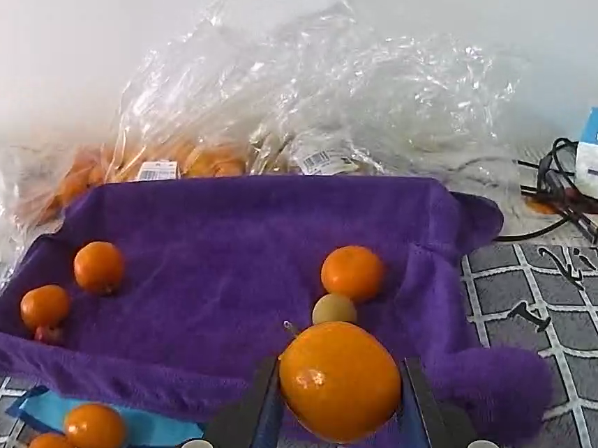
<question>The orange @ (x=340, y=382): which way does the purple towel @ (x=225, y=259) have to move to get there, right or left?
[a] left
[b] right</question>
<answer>[b]</answer>
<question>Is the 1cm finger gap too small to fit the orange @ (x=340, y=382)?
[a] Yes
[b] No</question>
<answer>[a]</answer>
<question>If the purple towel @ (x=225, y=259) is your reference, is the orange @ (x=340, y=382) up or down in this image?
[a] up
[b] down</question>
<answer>[b]</answer>
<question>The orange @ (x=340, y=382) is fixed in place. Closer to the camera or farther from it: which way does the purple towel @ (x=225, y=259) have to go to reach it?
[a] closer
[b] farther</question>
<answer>[a]</answer>
